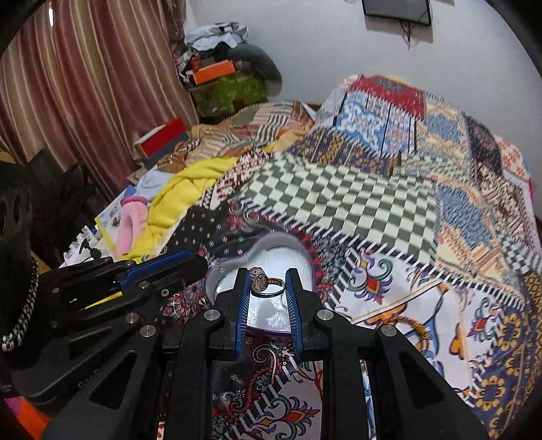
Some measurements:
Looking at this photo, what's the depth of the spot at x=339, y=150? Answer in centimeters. 40.3cm
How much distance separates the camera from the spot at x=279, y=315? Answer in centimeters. 15.1cm
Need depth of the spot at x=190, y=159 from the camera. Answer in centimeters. 70.8cm
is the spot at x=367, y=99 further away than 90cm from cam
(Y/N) N
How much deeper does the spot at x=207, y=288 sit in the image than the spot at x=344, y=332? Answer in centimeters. 10.9cm
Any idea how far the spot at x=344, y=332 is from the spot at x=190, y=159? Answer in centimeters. 76.0cm
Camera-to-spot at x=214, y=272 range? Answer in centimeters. 18.5cm
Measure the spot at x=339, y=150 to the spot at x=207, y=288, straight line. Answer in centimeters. 37.5cm
